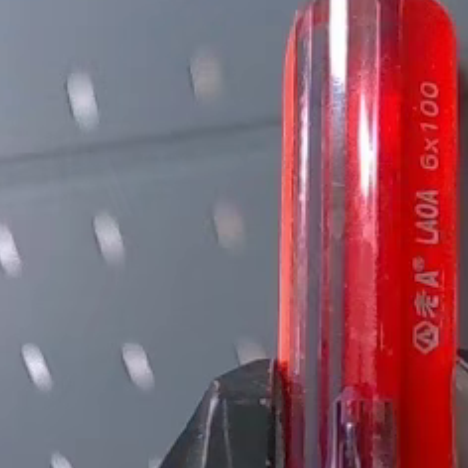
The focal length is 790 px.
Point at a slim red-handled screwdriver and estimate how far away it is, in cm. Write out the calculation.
Position in the image: (365, 359)
Endpoints: (280, 370), (450, 372)
Span in pixels = sqrt((450 - 280)**2 + (372 - 370)**2) = 170 px
True span ~ 2.1 cm
Distance = focal length * true span / span in pixels = 790 * 2.1 / 170 = 9.8 cm
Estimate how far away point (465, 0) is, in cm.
10.4
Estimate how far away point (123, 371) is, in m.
0.144
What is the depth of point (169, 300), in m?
0.135
